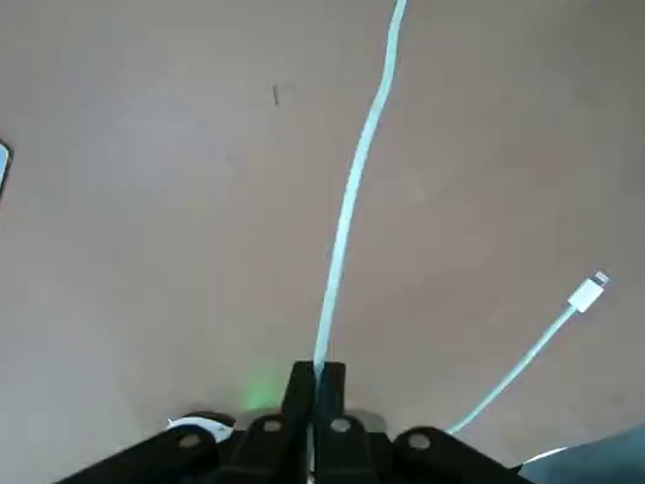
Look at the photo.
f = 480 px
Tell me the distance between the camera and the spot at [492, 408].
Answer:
54.7 centimeters
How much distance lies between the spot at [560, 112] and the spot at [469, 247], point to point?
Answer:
15.3 centimeters
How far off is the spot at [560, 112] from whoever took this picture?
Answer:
41.4 centimeters
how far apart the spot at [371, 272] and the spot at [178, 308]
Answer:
25.1 centimeters
